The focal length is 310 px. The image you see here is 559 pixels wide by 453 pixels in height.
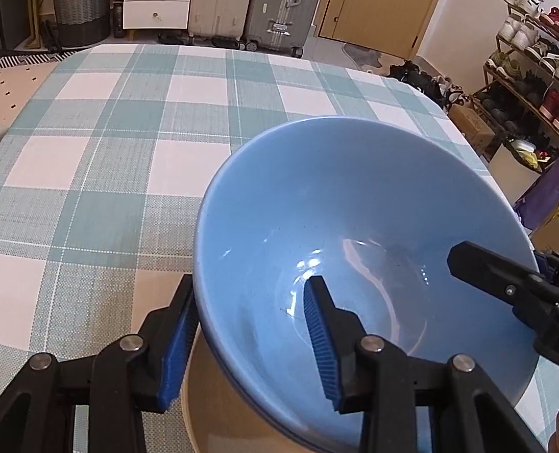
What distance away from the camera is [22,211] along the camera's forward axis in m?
0.244

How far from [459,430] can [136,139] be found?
0.397m

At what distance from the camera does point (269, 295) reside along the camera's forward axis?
0.575 ft

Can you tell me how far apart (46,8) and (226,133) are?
230.2 centimetres

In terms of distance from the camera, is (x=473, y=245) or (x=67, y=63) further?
(x=67, y=63)

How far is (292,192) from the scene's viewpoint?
186 mm

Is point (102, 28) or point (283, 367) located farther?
point (102, 28)

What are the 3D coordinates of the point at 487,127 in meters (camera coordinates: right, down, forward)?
(1.402, -0.615, 1.669)

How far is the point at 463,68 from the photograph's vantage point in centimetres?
221.8

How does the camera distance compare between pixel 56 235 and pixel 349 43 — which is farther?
pixel 349 43

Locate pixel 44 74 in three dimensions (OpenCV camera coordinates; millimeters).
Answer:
(-1276, -812, 1197)

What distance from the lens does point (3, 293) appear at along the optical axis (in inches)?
7.56

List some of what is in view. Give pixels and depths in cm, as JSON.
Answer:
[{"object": "green-and-white checked table", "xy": [99, 168], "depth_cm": 30.6}]

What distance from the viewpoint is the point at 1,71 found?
1133 millimetres

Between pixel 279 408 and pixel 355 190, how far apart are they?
0.492ft

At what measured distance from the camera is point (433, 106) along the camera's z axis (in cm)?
65.1

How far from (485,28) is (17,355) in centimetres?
314.9

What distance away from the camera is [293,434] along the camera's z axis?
8.1 centimetres
